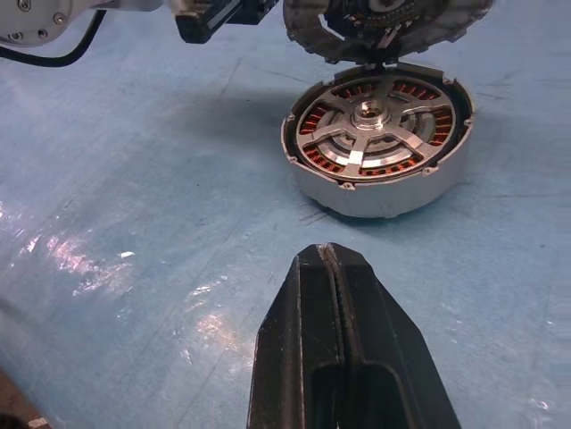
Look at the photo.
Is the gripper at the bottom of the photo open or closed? It looks closed.
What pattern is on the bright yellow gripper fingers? The fingers are black, not yellow.
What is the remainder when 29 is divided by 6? The remainder is 5, because 6 times 4 is 24 and 29 minus 24 is 5.
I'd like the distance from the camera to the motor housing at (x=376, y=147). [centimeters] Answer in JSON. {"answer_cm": 17.1}
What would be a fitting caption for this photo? A robot's wrist camera looks down at an open motor-like part on a scuffed blue surface.
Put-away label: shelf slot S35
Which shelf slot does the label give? Shelf slot S35
